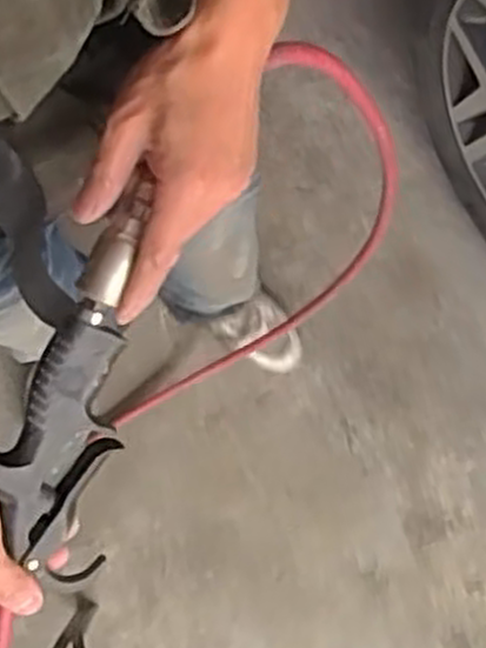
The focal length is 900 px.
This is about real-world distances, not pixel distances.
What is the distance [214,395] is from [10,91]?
108.2 centimetres

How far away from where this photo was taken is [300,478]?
141.1 centimetres

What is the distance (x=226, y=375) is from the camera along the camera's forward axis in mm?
1430

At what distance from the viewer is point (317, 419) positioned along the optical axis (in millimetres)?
1433

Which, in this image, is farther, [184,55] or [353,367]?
[353,367]

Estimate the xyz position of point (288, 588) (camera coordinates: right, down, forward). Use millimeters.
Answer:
(68, 394, 1362)

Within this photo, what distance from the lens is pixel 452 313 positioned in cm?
147.9

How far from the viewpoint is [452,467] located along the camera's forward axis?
1.422 meters

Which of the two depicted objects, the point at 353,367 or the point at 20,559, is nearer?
the point at 20,559

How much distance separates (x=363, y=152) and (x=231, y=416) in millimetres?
499

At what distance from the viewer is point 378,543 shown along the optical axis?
1.385 meters

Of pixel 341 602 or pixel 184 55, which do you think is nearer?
pixel 184 55

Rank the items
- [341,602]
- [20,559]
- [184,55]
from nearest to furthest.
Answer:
1. [184,55]
2. [20,559]
3. [341,602]

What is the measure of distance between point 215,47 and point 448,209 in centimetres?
112.7

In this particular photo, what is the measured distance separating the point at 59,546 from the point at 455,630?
3.285ft

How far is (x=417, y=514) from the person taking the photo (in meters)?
1.400

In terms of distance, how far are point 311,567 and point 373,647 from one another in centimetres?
14.2

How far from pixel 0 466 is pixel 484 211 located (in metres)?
1.125

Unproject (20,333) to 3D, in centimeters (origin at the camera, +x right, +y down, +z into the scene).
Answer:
(-21.1, 0.9, 85.5)

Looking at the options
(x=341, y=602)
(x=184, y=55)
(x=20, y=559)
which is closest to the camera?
(x=184, y=55)

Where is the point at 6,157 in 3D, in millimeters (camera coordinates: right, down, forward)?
(-125, -88, 473)

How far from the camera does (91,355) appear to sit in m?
0.482

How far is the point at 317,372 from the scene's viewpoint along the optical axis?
1.448m
